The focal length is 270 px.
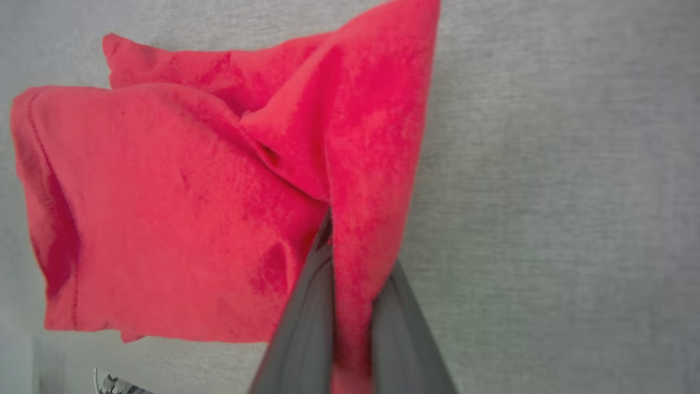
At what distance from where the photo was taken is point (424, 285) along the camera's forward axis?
0.414 ft

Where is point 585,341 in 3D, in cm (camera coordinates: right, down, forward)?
(10.1, 6.3, 10.9)

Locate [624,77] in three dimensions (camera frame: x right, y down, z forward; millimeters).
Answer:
(113, -48, 103)

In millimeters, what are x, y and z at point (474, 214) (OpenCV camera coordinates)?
(56, 9, 119)

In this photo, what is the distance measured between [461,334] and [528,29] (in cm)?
14.1

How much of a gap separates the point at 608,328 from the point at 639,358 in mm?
18

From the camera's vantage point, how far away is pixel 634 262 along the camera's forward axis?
103 millimetres

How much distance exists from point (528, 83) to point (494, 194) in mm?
50

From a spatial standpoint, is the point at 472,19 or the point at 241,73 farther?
the point at 241,73

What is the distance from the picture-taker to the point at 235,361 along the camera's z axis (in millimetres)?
163

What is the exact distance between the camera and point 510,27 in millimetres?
116

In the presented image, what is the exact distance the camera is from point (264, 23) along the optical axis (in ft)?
0.498

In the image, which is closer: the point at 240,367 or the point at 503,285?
the point at 503,285

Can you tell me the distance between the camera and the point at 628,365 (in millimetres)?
104

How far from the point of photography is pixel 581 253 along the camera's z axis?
10.8 cm

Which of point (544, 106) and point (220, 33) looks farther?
point (220, 33)

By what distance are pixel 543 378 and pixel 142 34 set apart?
314 millimetres

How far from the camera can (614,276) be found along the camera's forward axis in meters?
0.105

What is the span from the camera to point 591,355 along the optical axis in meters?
0.108

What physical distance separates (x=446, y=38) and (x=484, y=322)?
0.432 feet

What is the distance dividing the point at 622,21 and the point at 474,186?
0.301 feet
